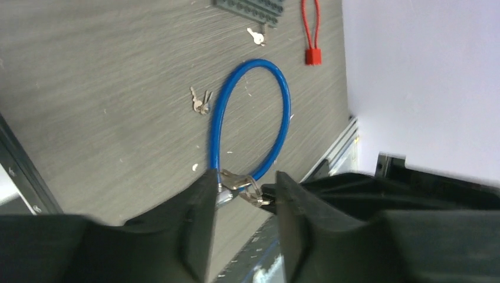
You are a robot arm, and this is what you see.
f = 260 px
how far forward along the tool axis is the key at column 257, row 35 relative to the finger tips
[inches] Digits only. 11.6
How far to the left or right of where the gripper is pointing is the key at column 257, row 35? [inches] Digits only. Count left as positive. -0.6
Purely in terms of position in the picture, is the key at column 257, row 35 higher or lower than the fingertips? higher
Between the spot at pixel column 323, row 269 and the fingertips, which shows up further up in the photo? the fingertips
